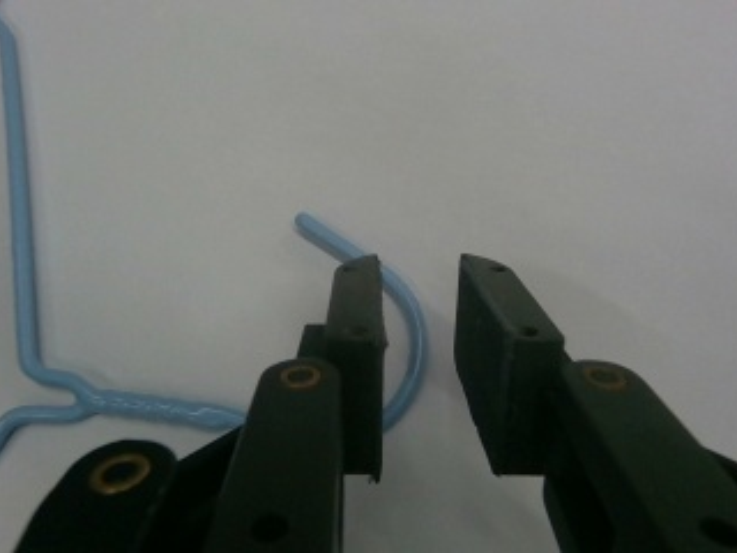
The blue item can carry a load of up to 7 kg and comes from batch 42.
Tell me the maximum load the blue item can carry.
The blue item can carry up to 7 kg.
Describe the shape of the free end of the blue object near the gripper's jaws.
Curved hook
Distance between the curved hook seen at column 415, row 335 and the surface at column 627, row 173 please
7.6 cm.
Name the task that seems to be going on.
Picking up a clothes hanger
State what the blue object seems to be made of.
Plastic-coated metal wire
